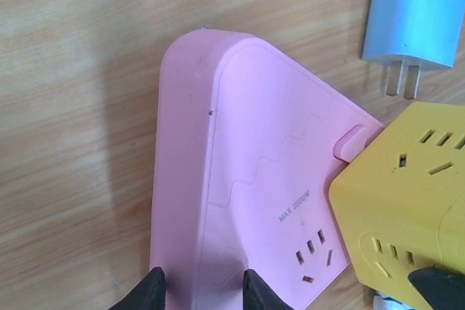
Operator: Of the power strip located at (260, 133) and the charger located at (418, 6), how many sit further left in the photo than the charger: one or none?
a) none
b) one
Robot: b)
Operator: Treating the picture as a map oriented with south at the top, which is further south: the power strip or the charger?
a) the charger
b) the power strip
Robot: a)
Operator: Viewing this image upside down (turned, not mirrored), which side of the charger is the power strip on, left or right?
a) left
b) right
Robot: b)
